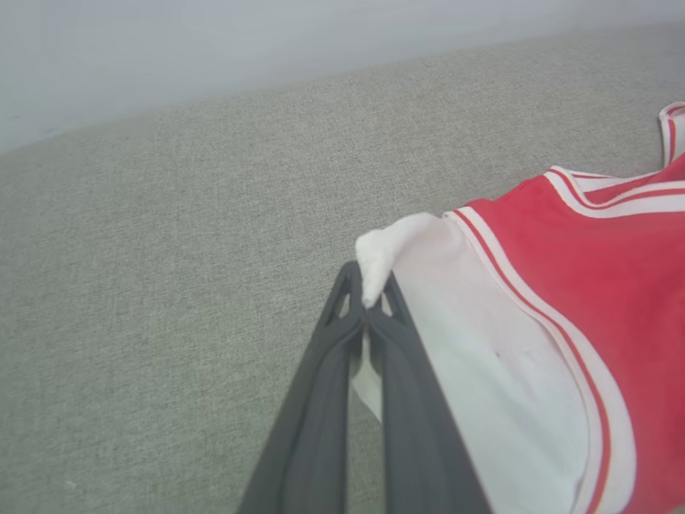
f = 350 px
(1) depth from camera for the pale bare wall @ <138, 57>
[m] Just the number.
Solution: 0.407
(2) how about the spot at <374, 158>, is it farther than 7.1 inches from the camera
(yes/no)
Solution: Yes
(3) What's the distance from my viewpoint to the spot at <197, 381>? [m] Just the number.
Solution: 0.185
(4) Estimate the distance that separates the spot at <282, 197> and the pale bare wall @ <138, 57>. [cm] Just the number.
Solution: 31.8
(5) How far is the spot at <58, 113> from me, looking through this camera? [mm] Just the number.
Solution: 445
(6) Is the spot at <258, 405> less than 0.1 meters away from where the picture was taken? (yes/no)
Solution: No
